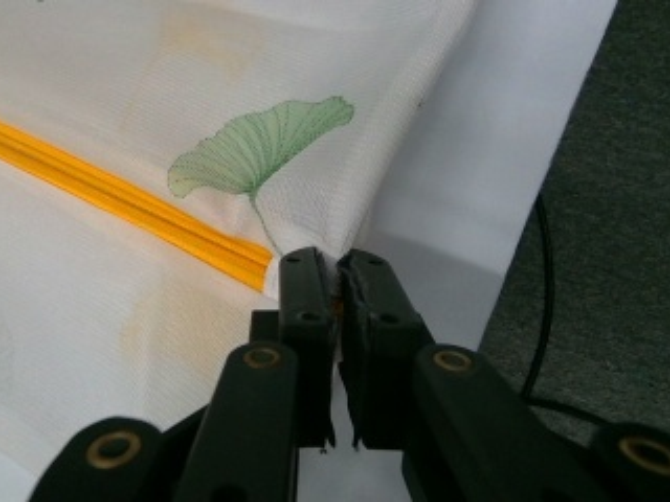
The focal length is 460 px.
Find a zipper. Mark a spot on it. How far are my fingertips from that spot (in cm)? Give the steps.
Where the fingertips would meet: at (319, 286), depth ~ 11.2 cm
Zipper: at (70, 178), depth ~ 15.6 cm
Forward = object depth - fingertip depth = 15.6 - 11.2 = 4.4 cm
Right of the fingertips ~ -8.2 cm
Down from the fingertips ~ -3.4 cm
Total distance = sqrt(forward**2 + right**2 + down**2) = sqrt(4.4**2 + (-8.2)**2 + (-3.4)**2) = 9.9 cm
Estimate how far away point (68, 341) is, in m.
0.15
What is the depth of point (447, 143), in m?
0.12
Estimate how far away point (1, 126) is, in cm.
16.8
